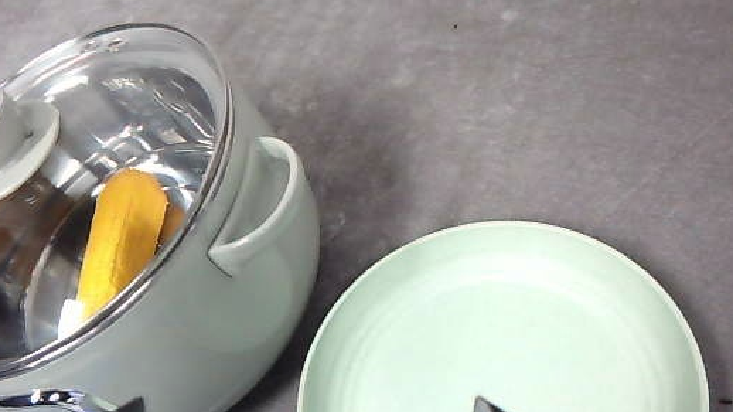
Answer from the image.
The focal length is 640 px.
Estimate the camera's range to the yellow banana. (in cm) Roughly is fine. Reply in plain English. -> It's roughly 40 centimetres from the lens.
